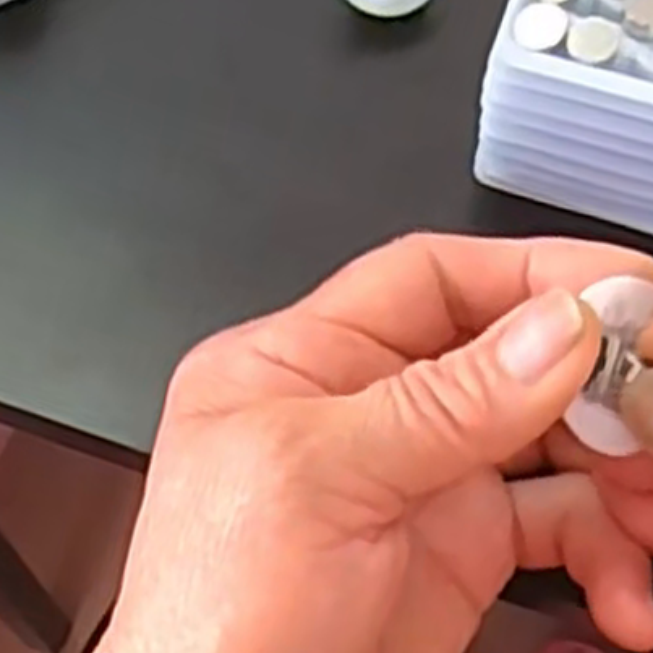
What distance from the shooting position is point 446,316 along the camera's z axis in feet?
0.788

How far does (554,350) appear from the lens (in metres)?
0.212

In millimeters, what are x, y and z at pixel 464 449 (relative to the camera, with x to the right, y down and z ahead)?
(25, 22, 213)

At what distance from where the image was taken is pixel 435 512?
0.812 feet

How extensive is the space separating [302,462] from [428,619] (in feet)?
0.179

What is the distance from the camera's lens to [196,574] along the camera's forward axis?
20.7 centimetres

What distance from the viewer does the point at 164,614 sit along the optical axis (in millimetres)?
210

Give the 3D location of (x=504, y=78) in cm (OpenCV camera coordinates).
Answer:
(4.1, -5.5, 28.2)

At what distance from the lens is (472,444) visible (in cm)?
21.3

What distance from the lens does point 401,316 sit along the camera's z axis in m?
0.236

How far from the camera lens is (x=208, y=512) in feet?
0.683

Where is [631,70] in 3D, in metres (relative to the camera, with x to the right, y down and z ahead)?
(0.068, -0.056, 0.278)

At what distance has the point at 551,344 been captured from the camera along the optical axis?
212 mm
